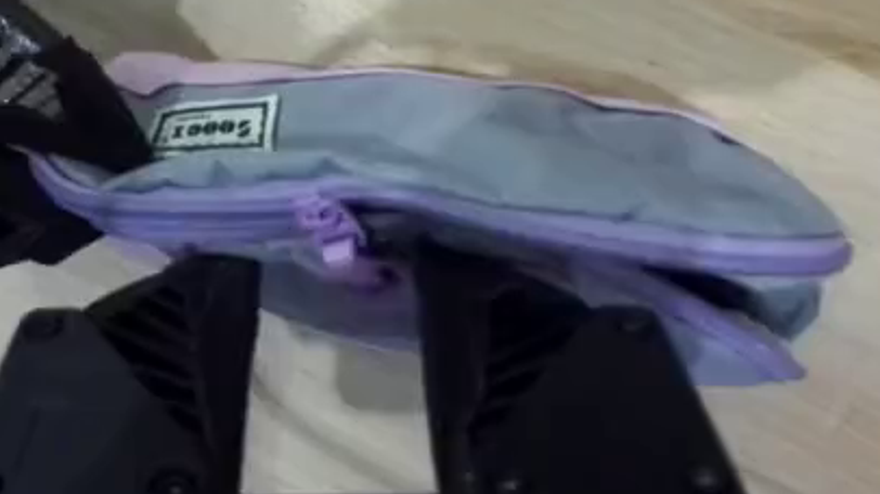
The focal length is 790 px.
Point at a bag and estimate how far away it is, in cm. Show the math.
Location: (497, 178)
Edges: (32, 164), (847, 262)
Apparent size = √((847 - 32)² + (262 - 164)²) = 821 px
True size ≈ 20.3 cm
Distance = focal length × true size / apparent size = 790 × 20.3 / 821 = 19.5 cm
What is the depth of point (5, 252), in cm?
20.8
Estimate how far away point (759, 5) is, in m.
0.246
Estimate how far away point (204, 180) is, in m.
0.213
